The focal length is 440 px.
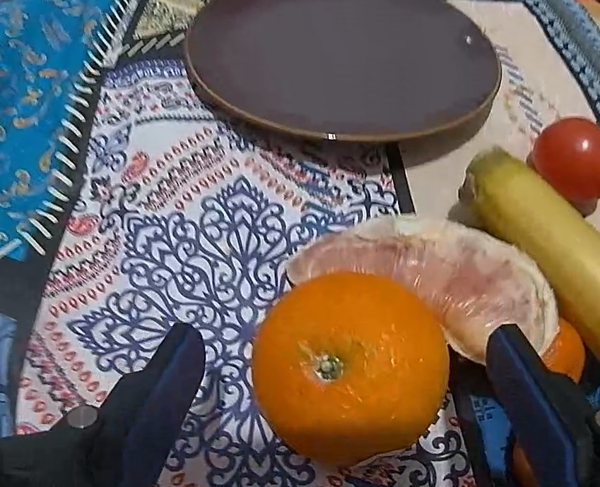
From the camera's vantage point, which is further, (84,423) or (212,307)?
(212,307)

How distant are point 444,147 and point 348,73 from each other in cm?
7.4

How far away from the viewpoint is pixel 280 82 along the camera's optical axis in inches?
9.16

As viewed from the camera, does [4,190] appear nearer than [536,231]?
No

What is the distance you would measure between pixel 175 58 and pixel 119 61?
0.135 feet

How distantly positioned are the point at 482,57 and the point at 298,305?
8.38 inches

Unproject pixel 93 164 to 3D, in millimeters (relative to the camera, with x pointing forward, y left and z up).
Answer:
(207, 109, 39)

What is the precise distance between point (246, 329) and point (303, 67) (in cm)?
15.9

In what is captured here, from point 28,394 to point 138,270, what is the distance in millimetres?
71

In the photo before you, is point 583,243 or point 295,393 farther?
point 583,243

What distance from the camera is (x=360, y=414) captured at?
4.20 inches

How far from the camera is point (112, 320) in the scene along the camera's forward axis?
0.534ft

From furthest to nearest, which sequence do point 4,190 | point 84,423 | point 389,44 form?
point 389,44
point 4,190
point 84,423

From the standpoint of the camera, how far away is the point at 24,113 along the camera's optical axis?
218 millimetres

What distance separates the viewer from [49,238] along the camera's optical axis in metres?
0.176

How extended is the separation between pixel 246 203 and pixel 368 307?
9.6cm

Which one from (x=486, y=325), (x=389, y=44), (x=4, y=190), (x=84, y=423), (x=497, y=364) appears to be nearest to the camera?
(x=84, y=423)

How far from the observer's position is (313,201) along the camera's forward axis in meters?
0.199

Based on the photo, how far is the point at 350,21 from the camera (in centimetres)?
27.2

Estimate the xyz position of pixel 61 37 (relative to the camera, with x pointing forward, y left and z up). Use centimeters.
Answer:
(25.5, 17.8, 14.4)

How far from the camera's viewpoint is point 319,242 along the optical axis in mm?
177

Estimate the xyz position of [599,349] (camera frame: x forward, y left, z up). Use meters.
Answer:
(0.130, -0.109, -0.042)

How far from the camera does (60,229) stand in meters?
0.182
